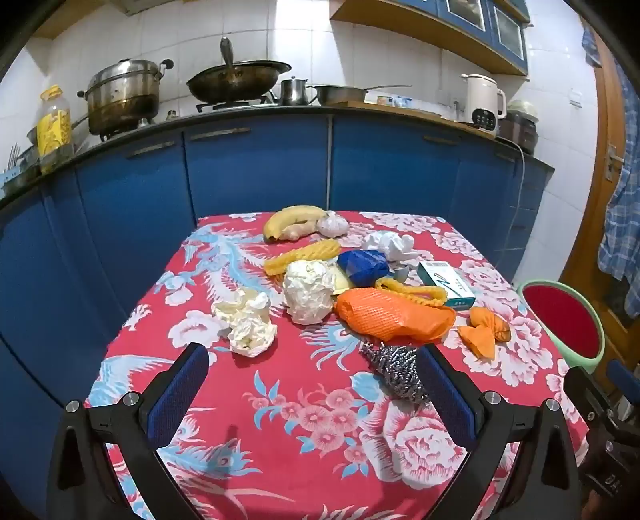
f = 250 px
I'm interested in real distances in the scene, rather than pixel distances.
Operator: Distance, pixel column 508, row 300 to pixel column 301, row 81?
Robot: 99.4 cm
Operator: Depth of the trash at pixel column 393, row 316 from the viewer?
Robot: 22.6 cm
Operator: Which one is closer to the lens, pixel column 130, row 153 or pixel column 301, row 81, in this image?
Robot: pixel column 130, row 153
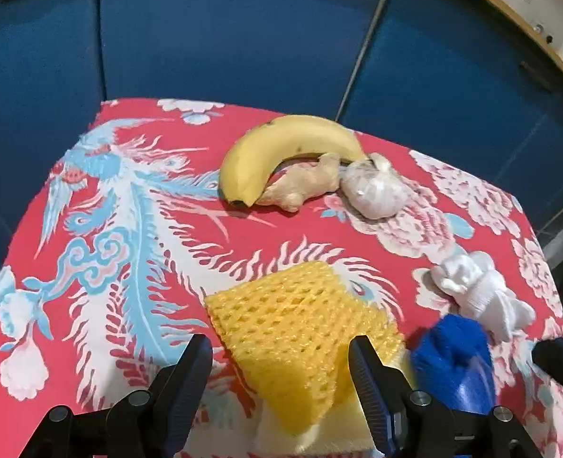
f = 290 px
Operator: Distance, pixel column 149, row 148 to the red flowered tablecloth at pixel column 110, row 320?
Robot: 15.7 cm
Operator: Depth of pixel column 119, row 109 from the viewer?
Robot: 27.2 cm
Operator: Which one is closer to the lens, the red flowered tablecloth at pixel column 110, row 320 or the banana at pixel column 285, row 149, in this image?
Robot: the red flowered tablecloth
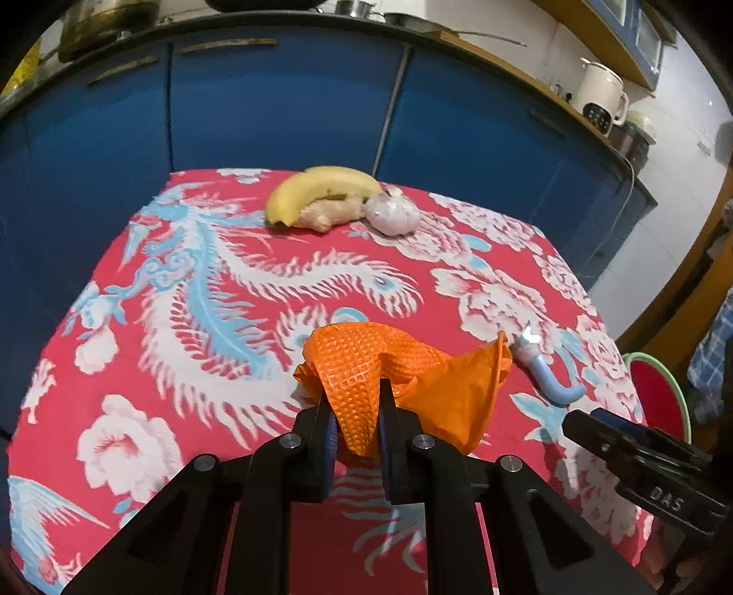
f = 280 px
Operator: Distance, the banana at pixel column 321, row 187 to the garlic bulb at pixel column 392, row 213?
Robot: 7.9 cm
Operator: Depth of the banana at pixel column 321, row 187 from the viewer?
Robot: 26.4 cm
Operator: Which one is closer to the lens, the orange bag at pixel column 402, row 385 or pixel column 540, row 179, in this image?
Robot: the orange bag at pixel column 402, row 385
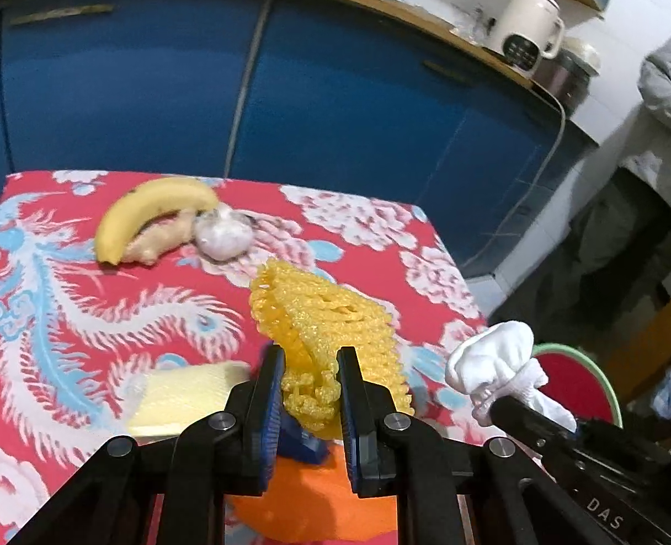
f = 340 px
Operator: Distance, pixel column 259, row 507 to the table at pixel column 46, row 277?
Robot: 25.0 cm
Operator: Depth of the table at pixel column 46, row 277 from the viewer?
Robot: 21.5 cm
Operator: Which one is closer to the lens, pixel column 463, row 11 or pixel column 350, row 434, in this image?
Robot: pixel column 350, row 434
